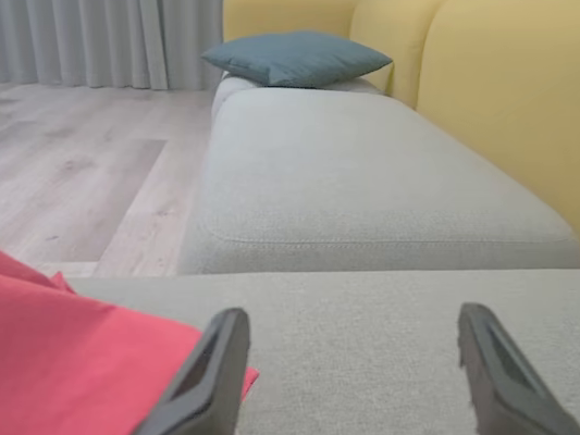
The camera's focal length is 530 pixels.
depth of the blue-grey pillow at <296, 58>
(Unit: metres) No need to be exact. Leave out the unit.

1.7

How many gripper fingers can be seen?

Two gripper fingers can be seen.

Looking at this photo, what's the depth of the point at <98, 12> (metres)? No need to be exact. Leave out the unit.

3.6

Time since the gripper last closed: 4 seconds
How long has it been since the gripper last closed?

It has been 4 seconds since the gripper last closed.

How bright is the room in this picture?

Bright and evenly lit

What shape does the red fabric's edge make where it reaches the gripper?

The red fabric comes to a pointed corner near the gripper.

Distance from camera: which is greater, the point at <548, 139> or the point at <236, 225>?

point at <548, 139>

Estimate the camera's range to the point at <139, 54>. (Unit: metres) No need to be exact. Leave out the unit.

3.7

